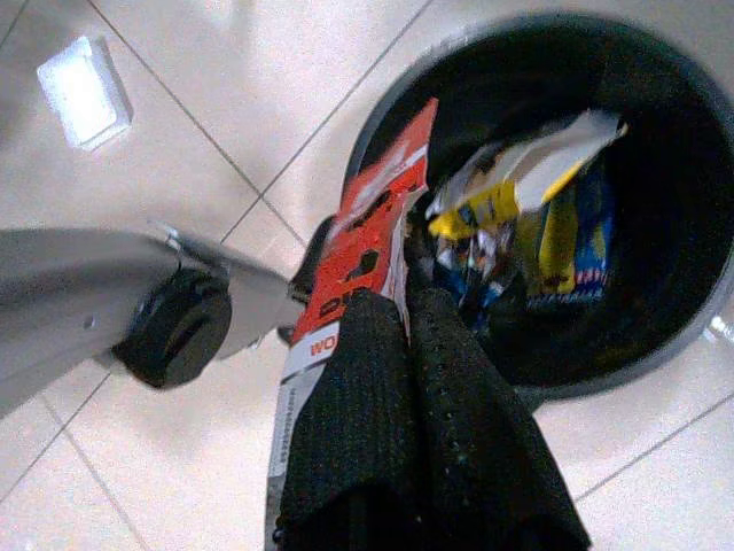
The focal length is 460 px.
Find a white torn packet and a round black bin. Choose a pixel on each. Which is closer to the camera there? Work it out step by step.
White torn packet: at (83, 91), depth ≈ 70.9 cm
Round black bin: at (513, 75), depth ≈ 36.0 cm
Compare the depths: 36.0 < 70.9
Answer: round black bin
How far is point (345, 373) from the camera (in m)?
0.065
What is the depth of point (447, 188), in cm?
49.4
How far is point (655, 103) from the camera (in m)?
0.311
